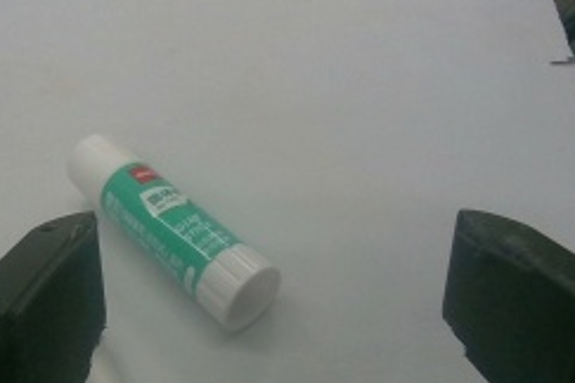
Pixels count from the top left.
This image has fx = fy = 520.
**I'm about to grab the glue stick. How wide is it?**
2.3 centimeters

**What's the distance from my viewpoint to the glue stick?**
15.9 centimeters

